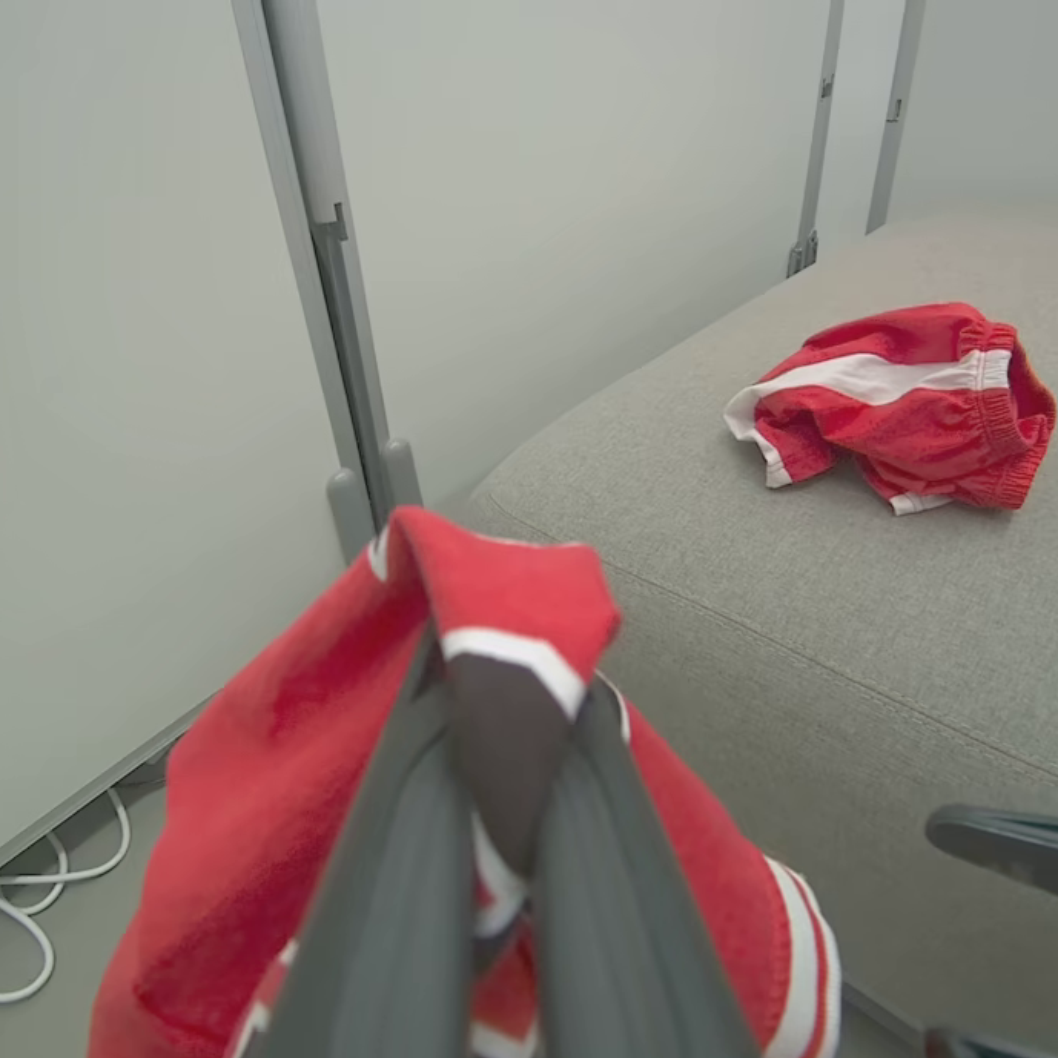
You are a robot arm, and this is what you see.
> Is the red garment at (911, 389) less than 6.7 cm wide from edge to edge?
no
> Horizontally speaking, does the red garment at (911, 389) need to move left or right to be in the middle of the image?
left
